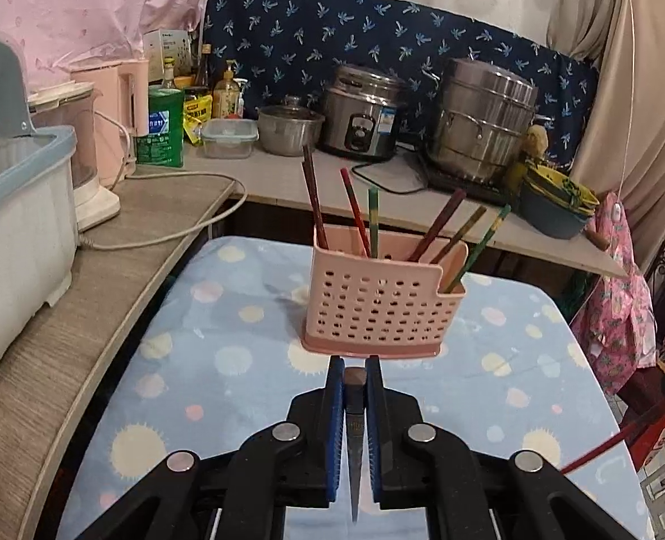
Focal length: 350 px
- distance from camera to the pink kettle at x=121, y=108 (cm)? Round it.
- Maybe 51 centimeters.
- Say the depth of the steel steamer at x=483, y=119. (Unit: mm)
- 749 millimeters.
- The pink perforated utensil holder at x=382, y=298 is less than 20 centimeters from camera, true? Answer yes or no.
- No
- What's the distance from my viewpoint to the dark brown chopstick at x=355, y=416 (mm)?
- Close to 111 millimeters.
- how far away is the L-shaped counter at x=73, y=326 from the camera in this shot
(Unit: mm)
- It's roughly 301 millimeters from the lens.
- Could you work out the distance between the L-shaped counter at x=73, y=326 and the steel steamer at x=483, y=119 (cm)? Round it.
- About 91 centimeters.
